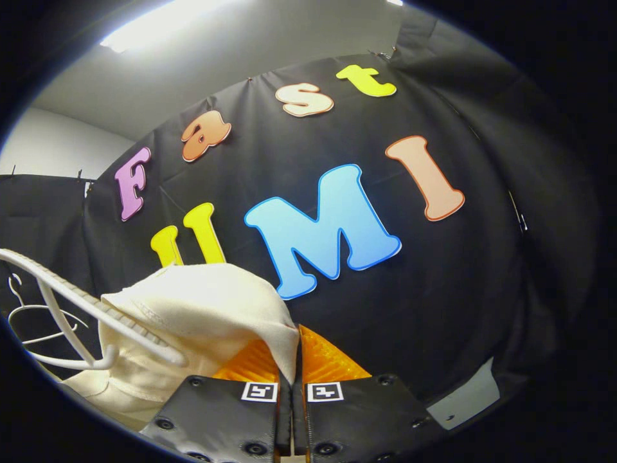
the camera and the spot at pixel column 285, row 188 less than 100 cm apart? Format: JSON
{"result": true}
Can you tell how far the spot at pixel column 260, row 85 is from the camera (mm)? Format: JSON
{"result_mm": 619}
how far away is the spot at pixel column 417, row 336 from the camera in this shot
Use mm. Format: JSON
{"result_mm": 491}
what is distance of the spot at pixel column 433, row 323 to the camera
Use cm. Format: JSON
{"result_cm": 49.1}
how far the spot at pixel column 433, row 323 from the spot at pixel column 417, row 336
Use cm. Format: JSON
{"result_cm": 6.8}
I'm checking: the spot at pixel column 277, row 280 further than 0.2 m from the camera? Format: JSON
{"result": true}
